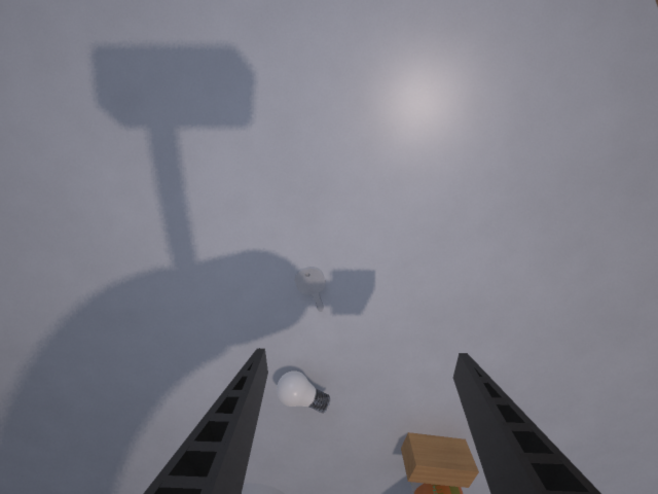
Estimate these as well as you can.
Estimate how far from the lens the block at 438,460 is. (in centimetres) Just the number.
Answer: 30.3
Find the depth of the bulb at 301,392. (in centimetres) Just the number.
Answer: 26.2
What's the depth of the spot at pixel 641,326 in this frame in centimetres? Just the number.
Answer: 26.6
